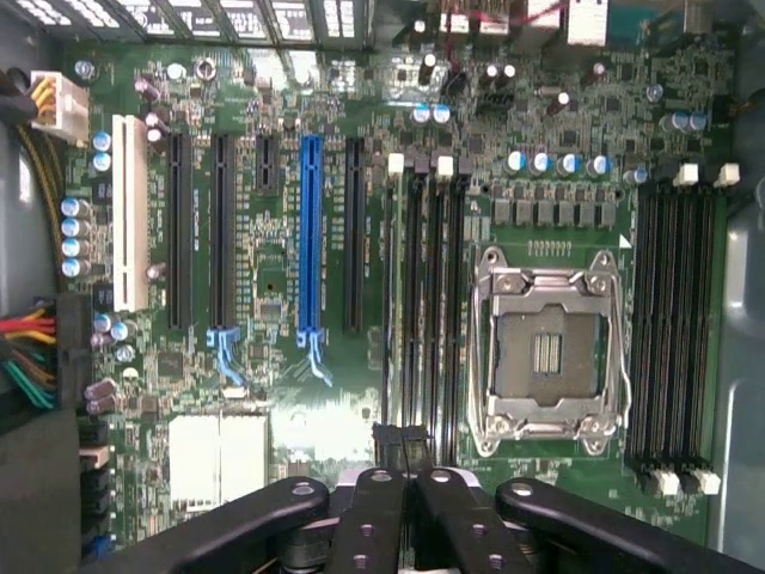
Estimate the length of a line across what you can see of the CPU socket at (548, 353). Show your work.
Real size ≈ 8.4 cm
Edges: (548, 269), (549, 437)
Apparent size = √((549 − 548)² + (437 − 269)²) = 168 px
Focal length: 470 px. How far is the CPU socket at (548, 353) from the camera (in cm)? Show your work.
Distance = focal length × real size ÷ apparent size = 470 × 8.4 ÷ 168 = 23.5 cm
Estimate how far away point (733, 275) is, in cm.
23.5
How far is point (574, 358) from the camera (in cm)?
23.3
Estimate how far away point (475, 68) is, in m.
0.23
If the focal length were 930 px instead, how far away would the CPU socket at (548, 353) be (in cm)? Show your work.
Distance = focal length × real size ÷ apparent size = 930 × 8.4 ÷ 168 = 46.5 cm
